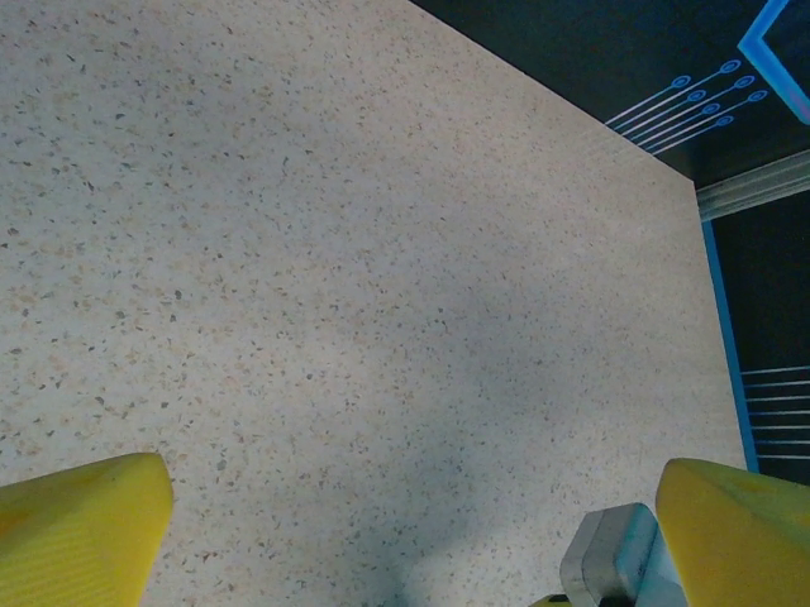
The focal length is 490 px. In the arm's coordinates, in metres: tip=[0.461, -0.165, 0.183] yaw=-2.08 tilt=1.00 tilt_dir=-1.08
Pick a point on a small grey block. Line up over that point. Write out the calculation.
Small grey block: at (614, 557)
Where the gripper would land: (170, 469)
Gap right in the picture ≈ 0.099 m
Gap up in the picture ≈ -0.025 m
Picture right, in the arm's axes = (cos(yaw), sin(yaw)) = (cos(-2.08), sin(-2.08)) = (-0.487, -0.873)
Picture up, in the arm's axes = (-sin(yaw), cos(yaw)) = (0.873, -0.487)
Move = gap right × picture right + gap up × picture up = 0.099 × (-0.487, -0.873) + (-0.025) × (0.873, -0.487) = (-0.070, -0.074) m
Goal = tip + move = (0.461, -0.165) + (-0.070, -0.074) = (0.391, -0.239) m
Distance to move = √((-0.070)² + (-0.074)²) = 0.102 m
Lined up before the move (within 0.02 m)? 0.102 ≥ 0.02, so no
